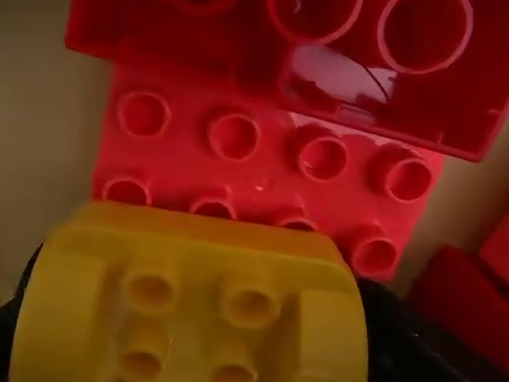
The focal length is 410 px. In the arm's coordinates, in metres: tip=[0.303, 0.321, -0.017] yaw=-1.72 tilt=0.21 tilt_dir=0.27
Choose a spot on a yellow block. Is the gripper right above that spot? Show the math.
Yellow block: pixel (192, 243)
Going straight down, the gripper lands at: (202, 306)
Gap right in the image ≈ 0.000 m
Gap up in the image ≈ 0.027 m
Image right, in the arm's axes = (cos(yaw), sin(yaw)) = (cos(-1.72), sin(-1.72)) = (-0.149, -0.989)
Image up, in the arm's axes = (-sin(yaw), cos(yaw)) = (0.989, -0.149)
Move = gap right × image right + gap up × image up = 0.000 × (-0.149, -0.989) + 0.027 × (0.989, -0.149) = (0.027, -0.004) m
Target = tip + move = (0.303, 0.321) + (0.027, -0.004) = (0.330, 0.317) m
Length of the move = √(0.027² + (-0.004)²) = 0.027 m
Lined up (within 0.02 m)? 0.027 ≥ 0.02, so no
